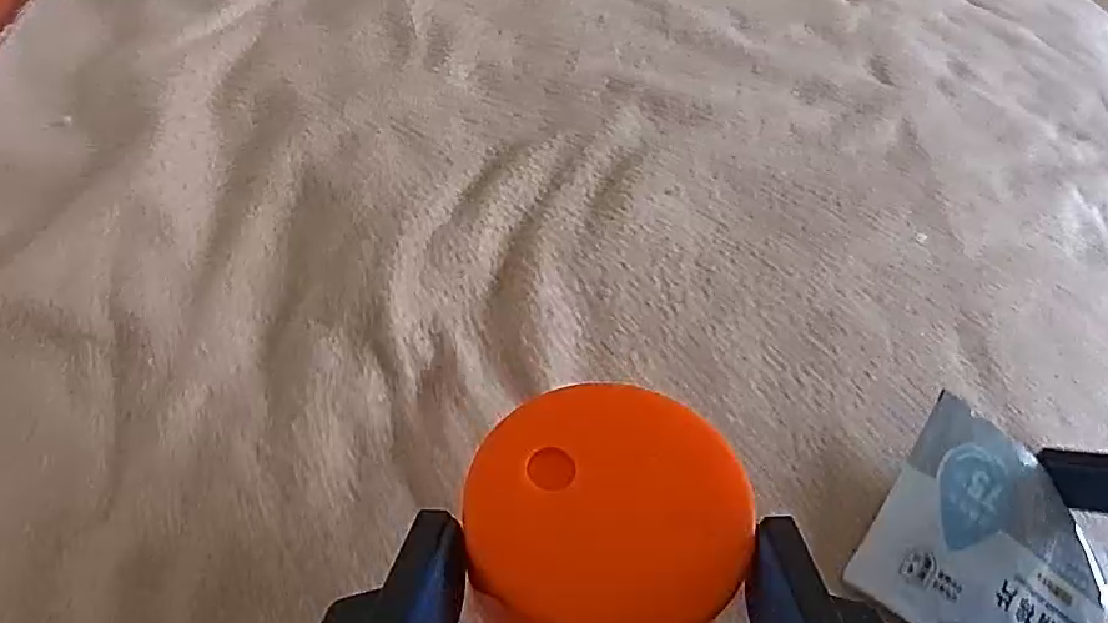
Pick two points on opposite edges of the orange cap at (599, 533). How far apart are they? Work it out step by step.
Actual span ≈ 4.4 cm
Edge pixels: (468, 558), (754, 504)
Span in pixels = √((754 − 468)² + (558 − 504)²) = 291 px
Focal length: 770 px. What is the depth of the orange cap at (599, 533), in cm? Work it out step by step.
Distance from the camera = focal length × actual span / span in pixels = 770 × 4.4 / 291 = 11.6 cm
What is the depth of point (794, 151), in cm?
24.7
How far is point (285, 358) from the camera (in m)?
0.171
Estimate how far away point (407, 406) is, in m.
0.172
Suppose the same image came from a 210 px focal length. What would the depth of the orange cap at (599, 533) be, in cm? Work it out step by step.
Distance from the camera = focal length × actual span / span in pixels = 210 × 4.4 / 291 = 3.2 cm
